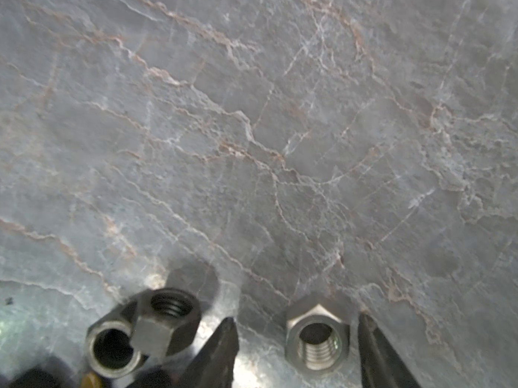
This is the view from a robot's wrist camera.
Prompt: If the silver nut at (317, 321) is struck on the side facing toward the hex nut at (115, 359), which way does it get knocked from the camera's view, left or right?
Response: Right.

Prompt: If the arm must stay on the far side of the hex nut at (115, 359) from the silver nut at (317, 321), which side of the hex nut at (115, 359) should it be on, left or right?
Response: Left.

